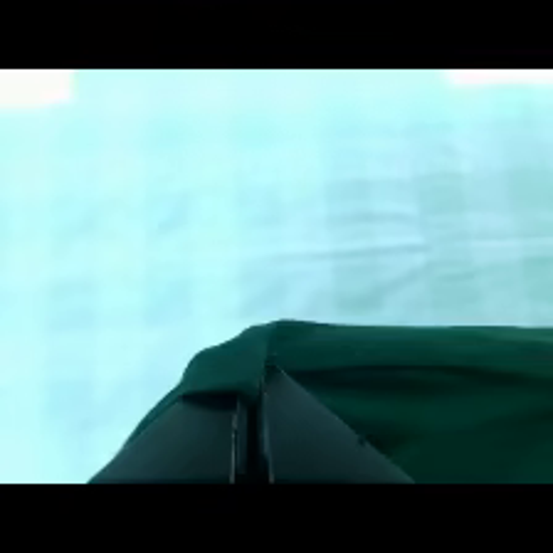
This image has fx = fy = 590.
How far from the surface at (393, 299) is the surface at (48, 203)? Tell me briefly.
Close to 0.287 m.
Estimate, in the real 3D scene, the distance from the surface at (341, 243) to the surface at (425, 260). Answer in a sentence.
I get 0.068 m.
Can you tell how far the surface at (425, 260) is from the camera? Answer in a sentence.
That's 0.470 m.
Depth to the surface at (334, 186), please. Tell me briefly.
Depth: 0.484 m.
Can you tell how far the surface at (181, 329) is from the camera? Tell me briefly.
Maybe 0.455 m.
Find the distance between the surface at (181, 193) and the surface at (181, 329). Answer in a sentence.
It's about 0.111 m.
